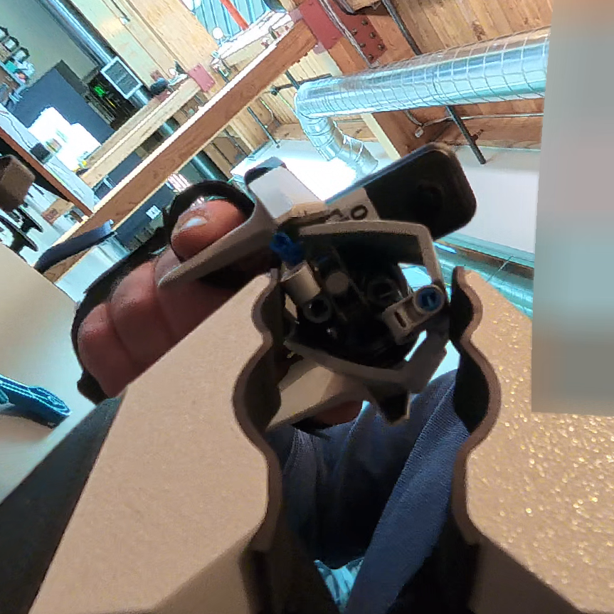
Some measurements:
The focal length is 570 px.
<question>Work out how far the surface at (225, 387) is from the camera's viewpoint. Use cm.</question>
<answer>Roughly 9.6 centimetres from the viewpoint.</answer>
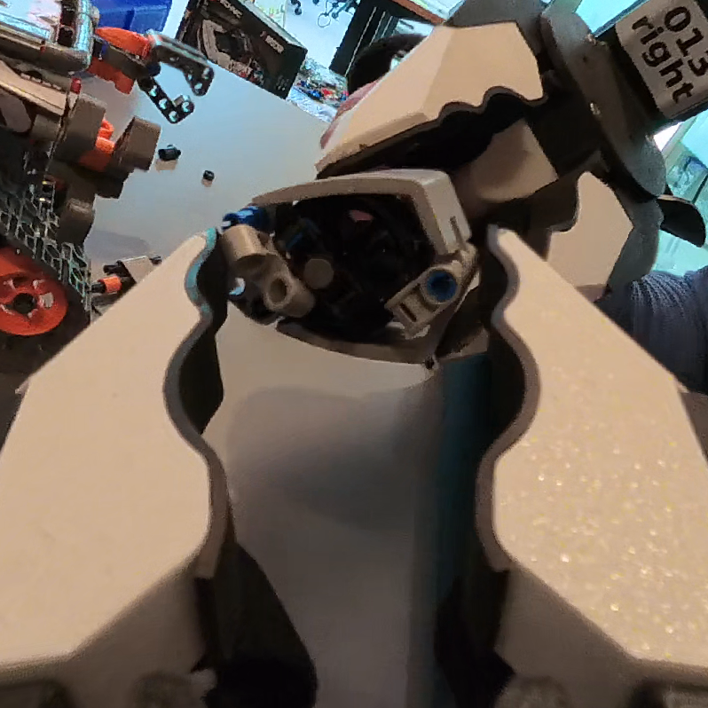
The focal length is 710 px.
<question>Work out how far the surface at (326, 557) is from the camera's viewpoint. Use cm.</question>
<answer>Roughly 27.9 centimetres from the viewpoint.</answer>
